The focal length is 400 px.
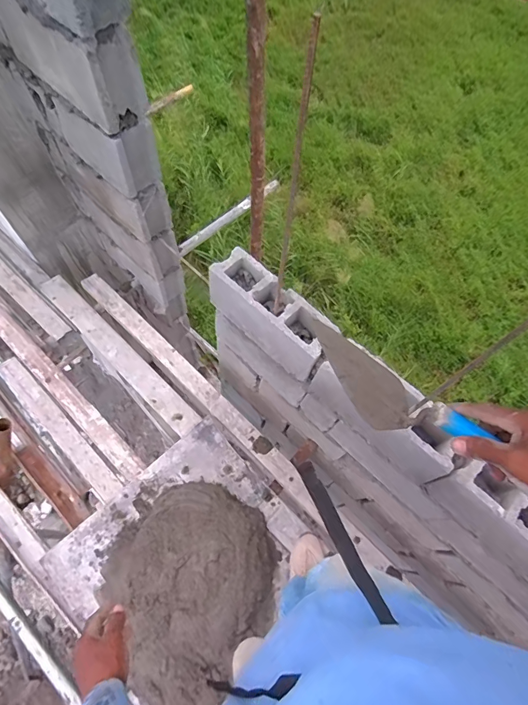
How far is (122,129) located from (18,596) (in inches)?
87.66

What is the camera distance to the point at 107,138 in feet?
3.622

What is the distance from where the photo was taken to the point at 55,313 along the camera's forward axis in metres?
1.839

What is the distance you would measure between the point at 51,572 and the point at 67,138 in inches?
57.88

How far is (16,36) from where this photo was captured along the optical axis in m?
1.086

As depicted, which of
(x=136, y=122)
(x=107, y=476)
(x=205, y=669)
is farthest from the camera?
(x=107, y=476)

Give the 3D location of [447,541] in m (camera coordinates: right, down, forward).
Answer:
(0.626, 0.644, 1.357)

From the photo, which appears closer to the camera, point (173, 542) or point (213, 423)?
point (173, 542)

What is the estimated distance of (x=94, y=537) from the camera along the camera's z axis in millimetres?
1415

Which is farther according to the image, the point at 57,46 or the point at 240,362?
the point at 240,362

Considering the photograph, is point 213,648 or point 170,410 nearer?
point 213,648

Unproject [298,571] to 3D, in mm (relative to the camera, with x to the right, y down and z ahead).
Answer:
(117, 742, 1348)

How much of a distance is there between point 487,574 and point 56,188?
7.320 feet

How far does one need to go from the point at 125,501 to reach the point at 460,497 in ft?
3.680

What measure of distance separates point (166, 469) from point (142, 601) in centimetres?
42.6

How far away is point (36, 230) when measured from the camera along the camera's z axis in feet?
6.052

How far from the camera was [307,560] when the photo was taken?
1.382 metres

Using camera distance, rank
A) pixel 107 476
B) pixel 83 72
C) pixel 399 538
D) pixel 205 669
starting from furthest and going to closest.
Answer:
pixel 399 538
pixel 107 476
pixel 205 669
pixel 83 72

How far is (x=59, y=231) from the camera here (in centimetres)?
194.2

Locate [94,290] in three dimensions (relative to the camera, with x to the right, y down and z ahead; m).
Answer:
(-0.809, -0.294, 1.897)

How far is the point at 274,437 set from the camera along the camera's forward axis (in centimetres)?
228.8

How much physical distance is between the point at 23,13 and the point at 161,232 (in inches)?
27.27

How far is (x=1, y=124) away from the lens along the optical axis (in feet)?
4.605
